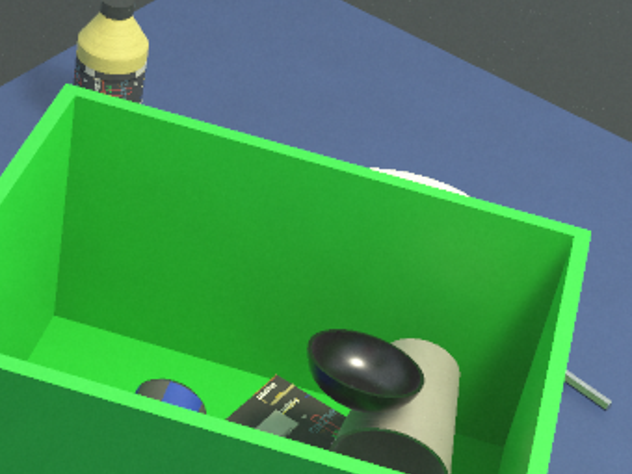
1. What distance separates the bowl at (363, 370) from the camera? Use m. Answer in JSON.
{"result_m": 1.2}
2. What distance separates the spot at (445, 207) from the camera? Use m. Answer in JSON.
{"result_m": 1.2}
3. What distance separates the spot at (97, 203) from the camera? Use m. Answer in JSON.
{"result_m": 1.3}
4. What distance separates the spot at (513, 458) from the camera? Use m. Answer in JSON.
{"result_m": 1.2}
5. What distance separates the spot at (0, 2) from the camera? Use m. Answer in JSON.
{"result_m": 2.9}
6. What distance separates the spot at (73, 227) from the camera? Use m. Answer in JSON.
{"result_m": 1.3}
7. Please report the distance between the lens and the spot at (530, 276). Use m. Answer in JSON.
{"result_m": 1.2}
